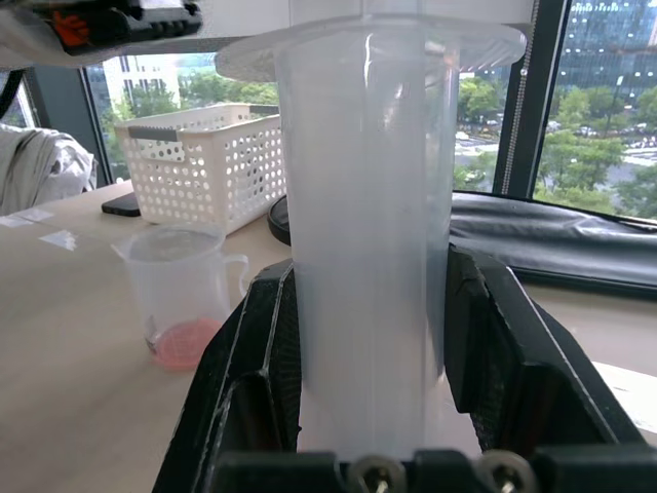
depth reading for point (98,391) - 27.0 cm.
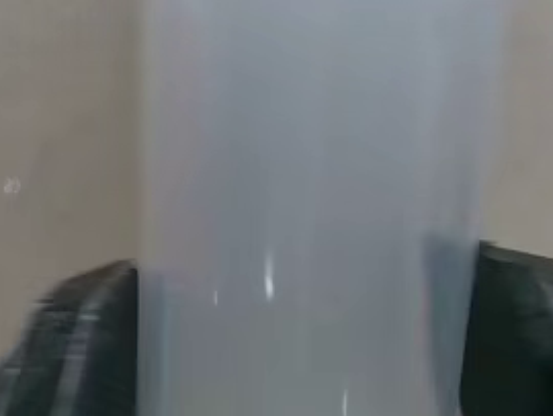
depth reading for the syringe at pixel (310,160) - 8.0 cm.
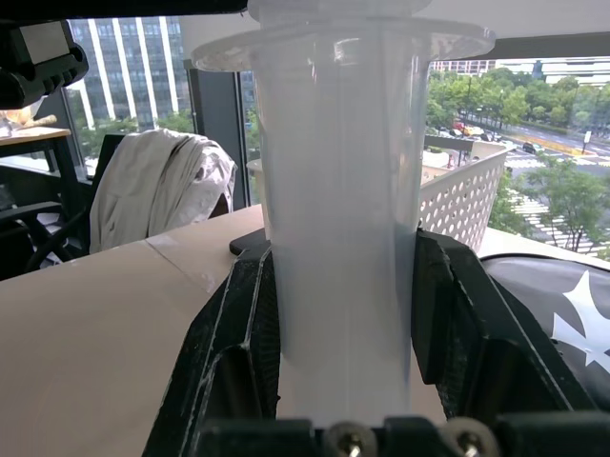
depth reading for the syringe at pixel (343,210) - 7.6 cm.
